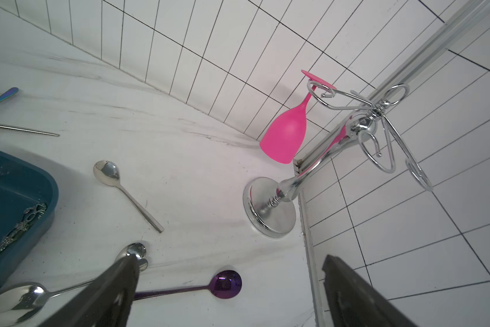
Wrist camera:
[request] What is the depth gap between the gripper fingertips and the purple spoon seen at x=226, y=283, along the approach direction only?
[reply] 14.2 centimetres
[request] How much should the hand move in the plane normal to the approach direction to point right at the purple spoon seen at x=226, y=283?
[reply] 0.9 centimetres to the left, 23.9 centimetres down
